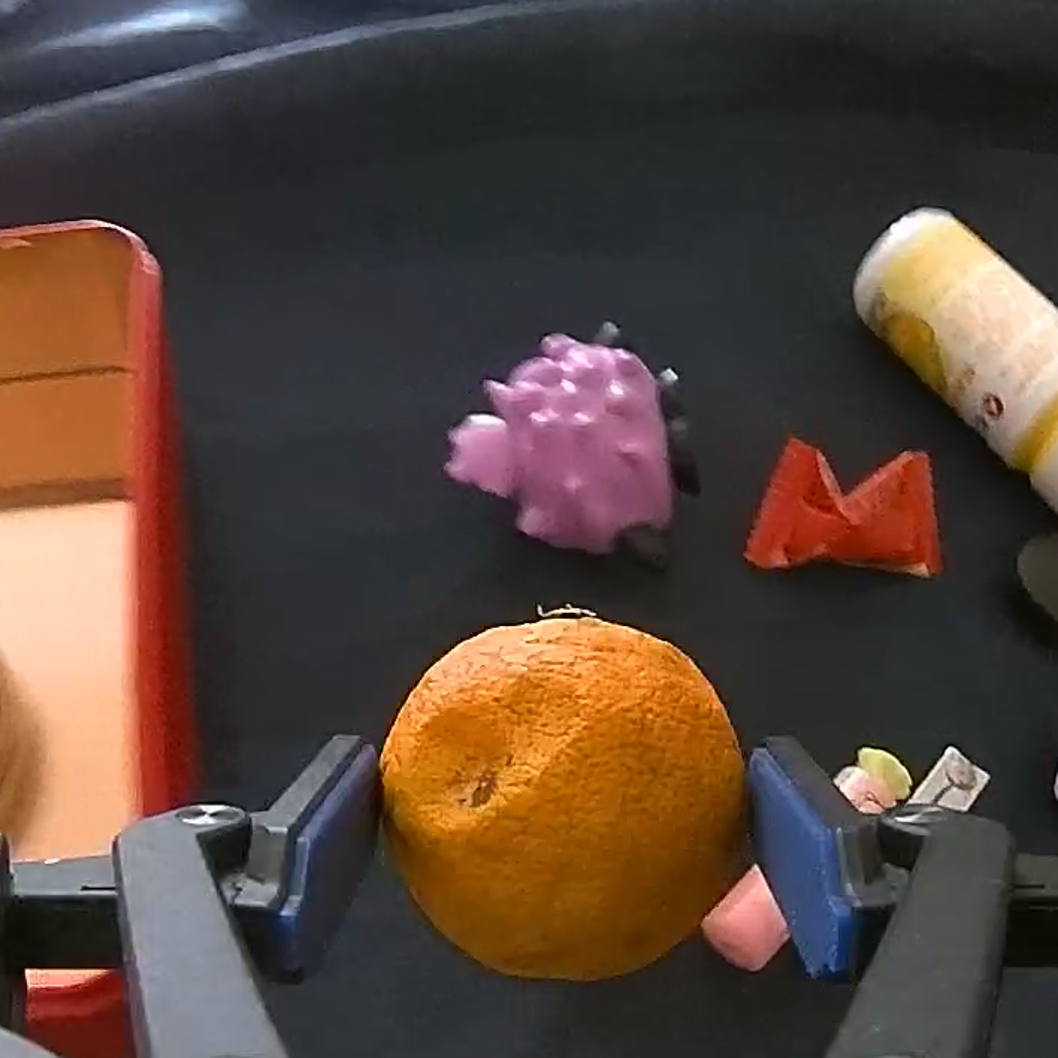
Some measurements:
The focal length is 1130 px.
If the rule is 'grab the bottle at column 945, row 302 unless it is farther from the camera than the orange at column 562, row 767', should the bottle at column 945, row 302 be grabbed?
no

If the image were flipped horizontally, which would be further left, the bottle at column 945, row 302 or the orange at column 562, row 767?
the bottle

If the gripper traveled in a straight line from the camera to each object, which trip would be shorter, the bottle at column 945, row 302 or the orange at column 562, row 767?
the orange

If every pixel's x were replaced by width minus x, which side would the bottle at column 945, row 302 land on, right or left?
left

